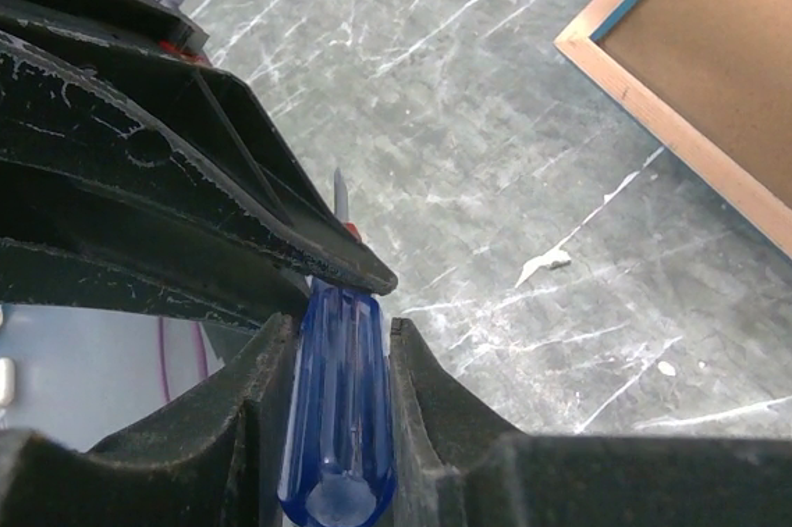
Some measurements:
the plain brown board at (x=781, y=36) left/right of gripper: right
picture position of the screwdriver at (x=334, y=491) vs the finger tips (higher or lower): lower
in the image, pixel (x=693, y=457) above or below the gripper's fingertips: below
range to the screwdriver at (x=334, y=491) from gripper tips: 5 cm
